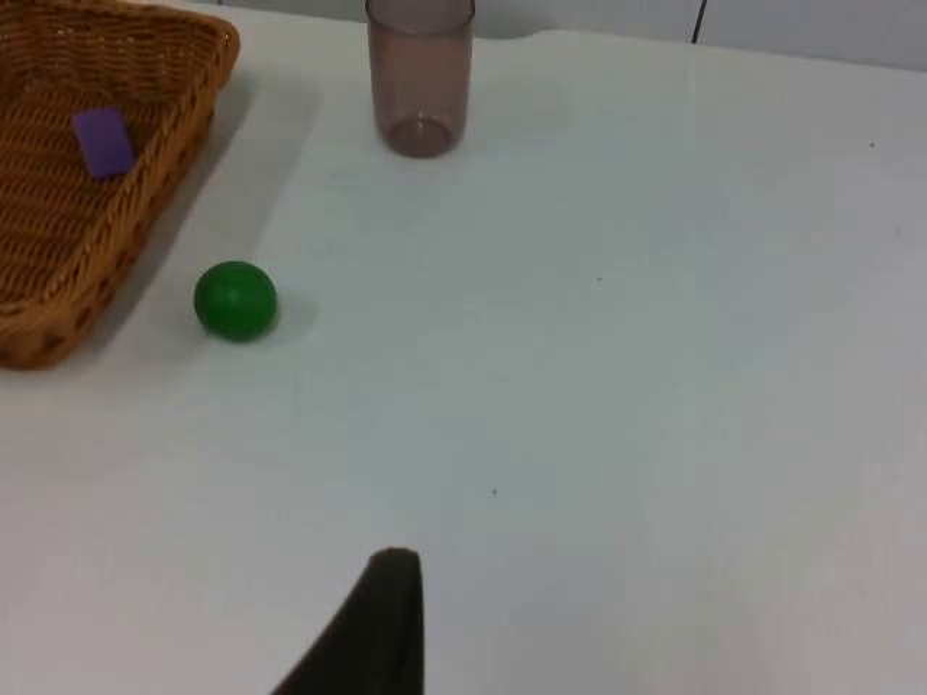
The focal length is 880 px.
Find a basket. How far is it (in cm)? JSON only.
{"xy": [155, 64], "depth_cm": 62.0}
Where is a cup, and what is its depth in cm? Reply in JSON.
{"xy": [420, 39], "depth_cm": 53.8}
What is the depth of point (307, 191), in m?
0.59
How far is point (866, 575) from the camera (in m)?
0.42
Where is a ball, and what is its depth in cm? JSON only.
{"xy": [236, 296], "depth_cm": 48.0}
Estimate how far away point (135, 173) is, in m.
0.49
